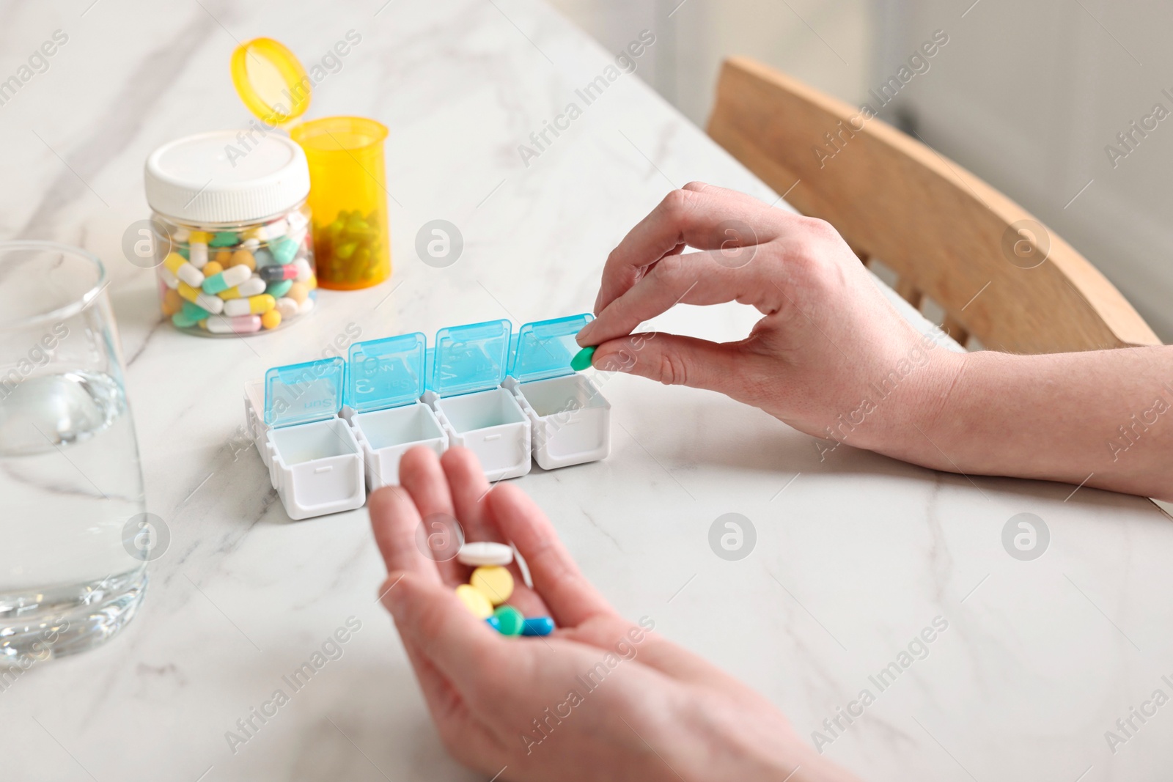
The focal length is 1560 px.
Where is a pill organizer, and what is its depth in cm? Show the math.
Location: (427, 410)
Opposite edges: (251, 434), (592, 385)
Apparent span = √((592 − 251)² + (434 − 385)²) = 345 px
Physical span ≈ 10.8 cm
Depth = focal length × physical span / apparent span = 1560 × 10.8 / 345 = 48.8 cm
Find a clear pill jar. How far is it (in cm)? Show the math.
Location: (232, 231)
Opposite edges: (221, 133), (244, 334)
Apparent span = √((244 − 221)² + (334 − 133)²) = 202 px
Physical span ≈ 6.9 cm
Depth = focal length × physical span / apparent span = 1560 × 6.9 / 202 = 53.3 cm
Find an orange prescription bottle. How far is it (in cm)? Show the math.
Location: (330, 166)
Opposite edges: (262, 37), (381, 281)
Apparent span = √((381 − 262)² + (281 − 37)²) = 271 px
Physical span ≈ 9.8 cm
Depth = focal length × physical span / apparent span = 1560 × 9.8 / 271 = 56.4 cm
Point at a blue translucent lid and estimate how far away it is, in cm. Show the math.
Location: (385, 371)
Opposite edges: (346, 401), (426, 341)
Apparent span = √((426 − 346)² + (401 − 341)²) = 100 px
Physical span ≈ 3.1 cm
Depth = focal length × physical span / apparent span = 1560 × 3.1 / 100 = 48.4 cm
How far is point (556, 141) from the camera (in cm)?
68.2
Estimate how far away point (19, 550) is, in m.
0.40
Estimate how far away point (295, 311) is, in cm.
55.2
